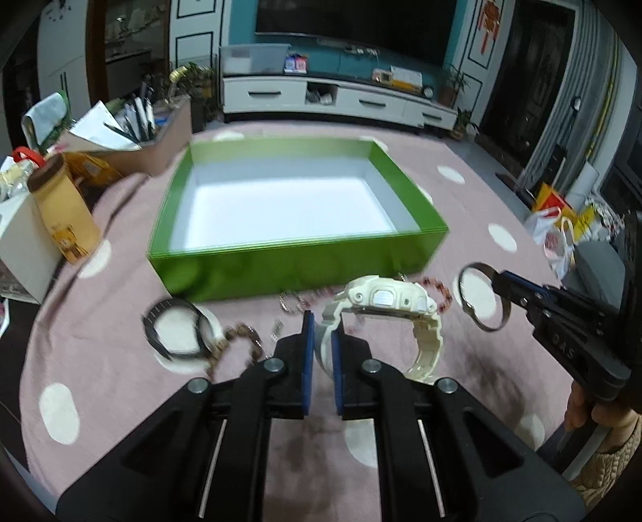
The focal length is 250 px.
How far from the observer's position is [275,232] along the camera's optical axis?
0.288 metres

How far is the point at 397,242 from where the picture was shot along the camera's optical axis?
0.707 feet

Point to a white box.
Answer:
[20, 249]

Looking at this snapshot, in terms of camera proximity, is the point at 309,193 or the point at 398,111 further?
the point at 398,111

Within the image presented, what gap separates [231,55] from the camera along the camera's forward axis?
1.188m

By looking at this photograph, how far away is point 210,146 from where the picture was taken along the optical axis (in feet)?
0.948

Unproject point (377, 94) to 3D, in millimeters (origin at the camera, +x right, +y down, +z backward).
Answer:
(442, -1253, -1595)

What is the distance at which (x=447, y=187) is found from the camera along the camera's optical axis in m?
0.441

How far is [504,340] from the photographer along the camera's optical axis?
0.226 metres

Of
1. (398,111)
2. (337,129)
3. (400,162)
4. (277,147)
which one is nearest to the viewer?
(277,147)

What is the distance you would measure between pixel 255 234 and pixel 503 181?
2311 mm

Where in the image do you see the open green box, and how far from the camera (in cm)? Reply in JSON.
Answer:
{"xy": [297, 225], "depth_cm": 30.2}

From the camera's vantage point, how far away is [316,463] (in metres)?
0.138

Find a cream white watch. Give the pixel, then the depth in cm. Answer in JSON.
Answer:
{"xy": [381, 299], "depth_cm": 10.3}

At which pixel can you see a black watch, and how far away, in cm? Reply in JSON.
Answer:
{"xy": [177, 333], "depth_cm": 19.1}

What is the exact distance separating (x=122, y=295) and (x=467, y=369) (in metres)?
0.372

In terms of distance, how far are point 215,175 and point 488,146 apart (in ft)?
9.896

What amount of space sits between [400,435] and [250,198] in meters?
0.326

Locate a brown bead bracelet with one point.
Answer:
(237,341)

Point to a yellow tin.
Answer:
(64, 209)

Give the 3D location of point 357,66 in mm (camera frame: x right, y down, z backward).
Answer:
(309, -1602, -1641)

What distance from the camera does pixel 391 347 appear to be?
0.214 metres

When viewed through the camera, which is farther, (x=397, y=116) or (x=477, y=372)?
(x=397, y=116)
